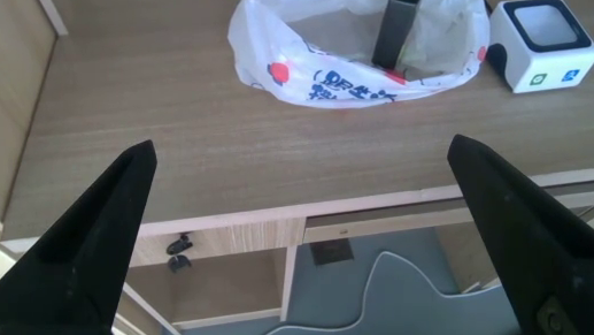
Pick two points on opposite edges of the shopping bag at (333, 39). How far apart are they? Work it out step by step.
Actual size ≈ 30.3 cm
Endpoints: (229, 29), (485, 55)
Size in the image = √((485 − 229)² + (55 − 29)²) = 257 px
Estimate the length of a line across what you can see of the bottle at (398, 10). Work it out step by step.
Actual size ≈ 3.6 cm
Endpoints: (386, 6), (415, 16)
Size in the image = √((415 − 386)² + (16 − 6)²) = 31 px
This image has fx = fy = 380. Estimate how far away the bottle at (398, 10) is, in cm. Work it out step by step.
Depth = focal length × actual size / size in the image = 380 × 3.6 / 31 = 44.1 cm
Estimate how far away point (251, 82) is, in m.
0.47
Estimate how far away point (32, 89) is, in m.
0.46
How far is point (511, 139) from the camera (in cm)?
44.4
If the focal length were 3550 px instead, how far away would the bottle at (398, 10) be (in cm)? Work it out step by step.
Depth = focal length × actual size / size in the image = 3550 × 3.6 / 31 = 412.3 cm
